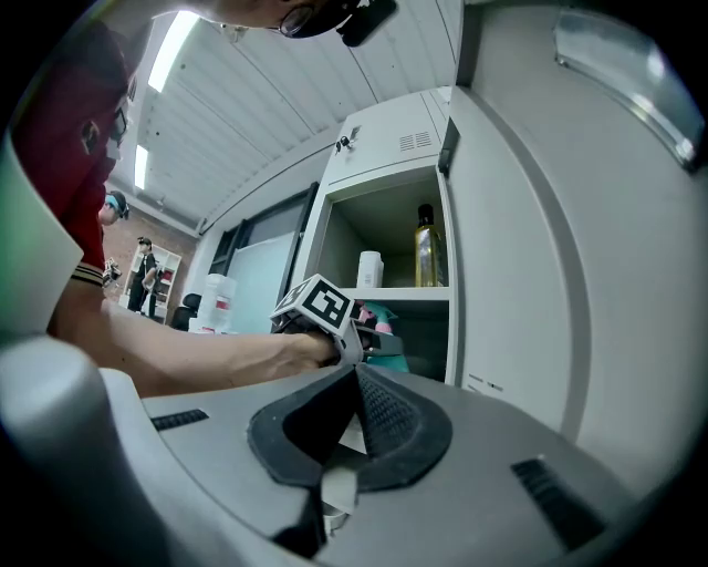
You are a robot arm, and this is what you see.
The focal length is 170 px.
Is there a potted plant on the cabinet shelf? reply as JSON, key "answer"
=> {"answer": "no"}
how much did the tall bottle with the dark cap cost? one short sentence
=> I can't tell its price from the photo.
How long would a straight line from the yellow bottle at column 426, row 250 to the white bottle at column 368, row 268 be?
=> 11.7 centimetres
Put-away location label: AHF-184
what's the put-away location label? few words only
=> Location AHF-184
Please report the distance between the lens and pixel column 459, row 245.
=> 19.3 centimetres
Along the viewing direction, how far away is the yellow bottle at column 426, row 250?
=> 30.5 centimetres
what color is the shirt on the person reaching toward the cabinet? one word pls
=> Red
